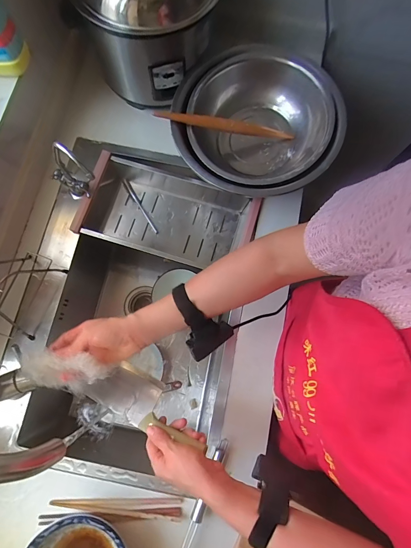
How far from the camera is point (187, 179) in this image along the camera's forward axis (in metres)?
0.71

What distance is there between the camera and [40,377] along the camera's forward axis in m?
0.45

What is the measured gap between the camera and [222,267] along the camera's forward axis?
42.3 cm

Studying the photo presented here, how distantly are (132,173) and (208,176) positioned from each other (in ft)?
0.77

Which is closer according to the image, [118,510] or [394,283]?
[394,283]

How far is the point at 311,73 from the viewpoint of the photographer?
62.9 centimetres

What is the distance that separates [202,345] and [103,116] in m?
0.63

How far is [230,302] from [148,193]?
45.7 cm

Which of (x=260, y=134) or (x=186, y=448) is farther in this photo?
(x=260, y=134)

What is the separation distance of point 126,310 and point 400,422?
709 mm

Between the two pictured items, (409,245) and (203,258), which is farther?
(203,258)

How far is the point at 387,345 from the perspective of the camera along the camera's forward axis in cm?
23.4

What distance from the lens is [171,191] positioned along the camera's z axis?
0.76 metres

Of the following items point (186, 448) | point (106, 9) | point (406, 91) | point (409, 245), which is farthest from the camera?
point (406, 91)

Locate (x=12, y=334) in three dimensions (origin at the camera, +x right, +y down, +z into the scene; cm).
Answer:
(-36.7, 11.5, 57.9)

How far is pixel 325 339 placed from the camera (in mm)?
339

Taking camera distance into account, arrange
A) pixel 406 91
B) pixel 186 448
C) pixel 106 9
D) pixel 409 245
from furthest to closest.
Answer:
pixel 406 91 → pixel 106 9 → pixel 186 448 → pixel 409 245

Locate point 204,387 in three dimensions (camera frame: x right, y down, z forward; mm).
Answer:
(-3, 296, 794)

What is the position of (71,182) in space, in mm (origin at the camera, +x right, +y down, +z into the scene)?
(-284, -194, 646)

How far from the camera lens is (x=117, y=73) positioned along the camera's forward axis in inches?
25.49

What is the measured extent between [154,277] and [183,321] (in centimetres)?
61.4

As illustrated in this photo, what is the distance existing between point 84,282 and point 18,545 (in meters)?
0.66

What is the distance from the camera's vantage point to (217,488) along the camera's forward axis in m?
0.39
